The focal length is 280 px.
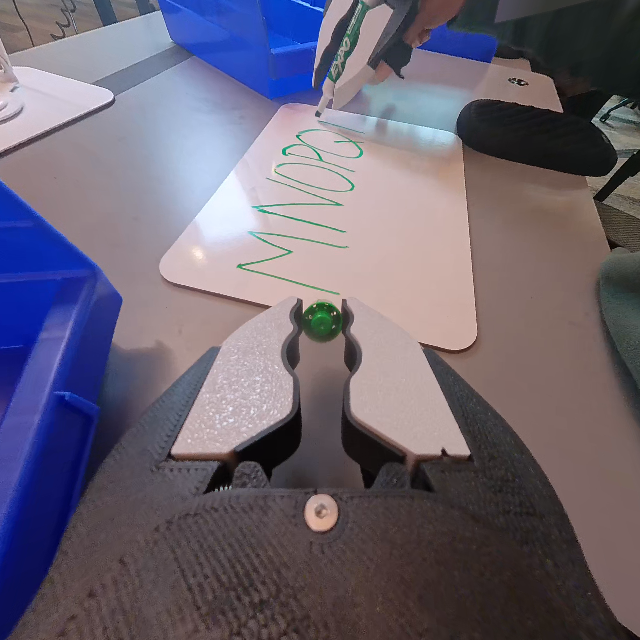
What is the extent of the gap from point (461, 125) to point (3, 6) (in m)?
4.438

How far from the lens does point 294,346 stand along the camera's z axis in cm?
10.3

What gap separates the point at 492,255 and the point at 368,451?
0.764ft

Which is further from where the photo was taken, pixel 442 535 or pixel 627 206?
pixel 627 206

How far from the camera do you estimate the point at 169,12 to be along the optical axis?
1.384 ft

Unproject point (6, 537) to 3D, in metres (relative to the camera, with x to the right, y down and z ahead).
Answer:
(-0.091, 0.063, 0.083)

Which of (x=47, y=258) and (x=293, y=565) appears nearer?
(x=293, y=565)

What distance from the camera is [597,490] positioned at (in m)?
0.145

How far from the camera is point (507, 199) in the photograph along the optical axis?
0.287 meters

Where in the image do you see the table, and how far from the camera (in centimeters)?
(132,166), 27.0 centimeters

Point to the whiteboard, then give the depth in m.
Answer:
[387,238], 0.239 m

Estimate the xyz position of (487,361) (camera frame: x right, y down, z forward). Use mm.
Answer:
(110, 27, 183)

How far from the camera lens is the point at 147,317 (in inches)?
7.18

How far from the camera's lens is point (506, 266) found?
233 mm

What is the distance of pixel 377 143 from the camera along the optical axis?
1.079 ft

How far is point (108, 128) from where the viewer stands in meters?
0.304

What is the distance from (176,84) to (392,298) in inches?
16.67

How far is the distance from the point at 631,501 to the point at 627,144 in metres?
3.092

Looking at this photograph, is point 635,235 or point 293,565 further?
point 635,235
